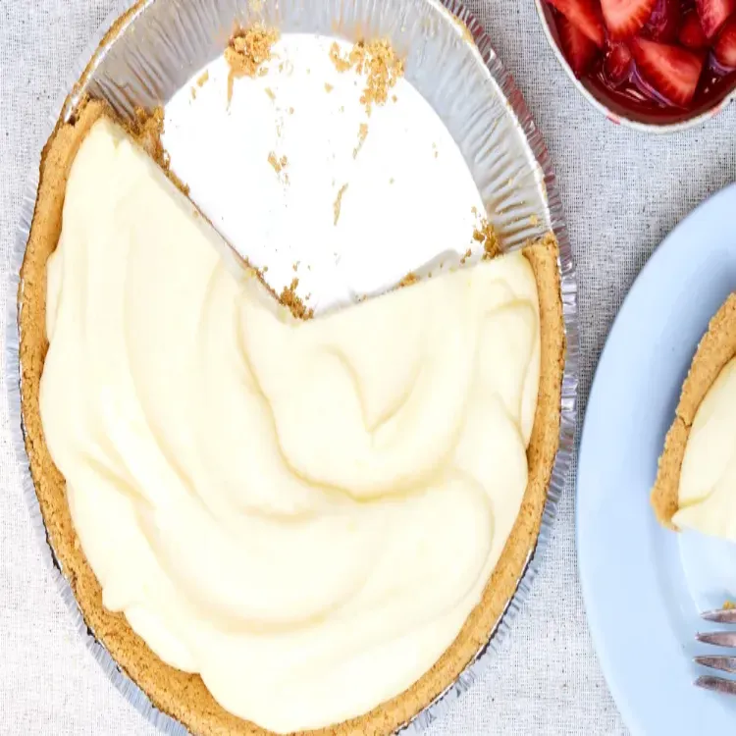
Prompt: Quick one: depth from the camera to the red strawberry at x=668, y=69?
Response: The depth is 486 millimetres.

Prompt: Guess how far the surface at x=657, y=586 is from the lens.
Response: 535 millimetres, roughly.

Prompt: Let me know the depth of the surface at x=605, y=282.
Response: It's 542 millimetres away.

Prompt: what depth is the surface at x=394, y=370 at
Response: Its depth is about 512 millimetres.

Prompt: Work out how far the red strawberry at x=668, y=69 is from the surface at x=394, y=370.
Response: I'd say 154 millimetres.

